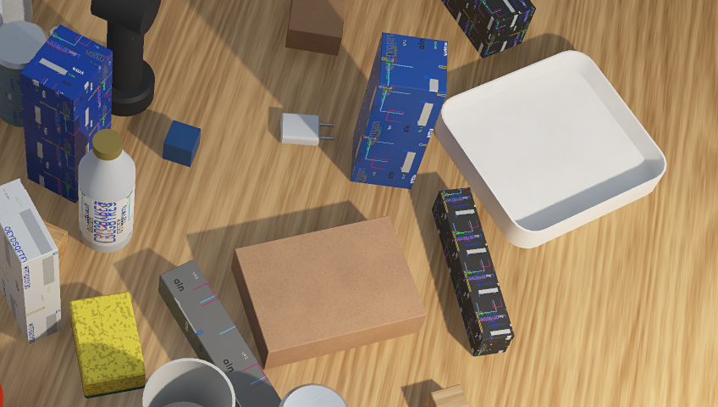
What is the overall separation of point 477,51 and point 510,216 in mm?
266

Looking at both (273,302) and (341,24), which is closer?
(273,302)

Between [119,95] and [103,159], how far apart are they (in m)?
0.219

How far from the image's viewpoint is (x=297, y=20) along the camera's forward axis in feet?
5.653

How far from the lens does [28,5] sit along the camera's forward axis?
166.9cm

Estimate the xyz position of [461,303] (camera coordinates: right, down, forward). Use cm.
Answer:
(11.6, 11.3, 158.9)

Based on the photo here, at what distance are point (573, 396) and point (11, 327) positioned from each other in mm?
617

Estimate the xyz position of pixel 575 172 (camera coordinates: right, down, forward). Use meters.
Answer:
(0.264, -0.038, 1.717)

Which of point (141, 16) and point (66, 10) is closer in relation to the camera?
point (141, 16)

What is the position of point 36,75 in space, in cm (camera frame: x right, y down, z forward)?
(-32.5, -13.0, 142.3)

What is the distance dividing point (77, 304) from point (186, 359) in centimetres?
16.0

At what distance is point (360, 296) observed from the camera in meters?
1.535

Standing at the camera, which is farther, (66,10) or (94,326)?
(66,10)

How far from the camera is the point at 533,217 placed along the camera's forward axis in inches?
65.92

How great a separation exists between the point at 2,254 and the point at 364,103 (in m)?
0.447

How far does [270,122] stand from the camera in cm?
168.7

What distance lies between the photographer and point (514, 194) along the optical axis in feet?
5.533

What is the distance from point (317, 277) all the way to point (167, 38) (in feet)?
1.272

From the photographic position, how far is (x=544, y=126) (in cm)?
174.5

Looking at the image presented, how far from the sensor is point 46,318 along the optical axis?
1.464m

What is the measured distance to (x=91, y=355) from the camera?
1.456 meters
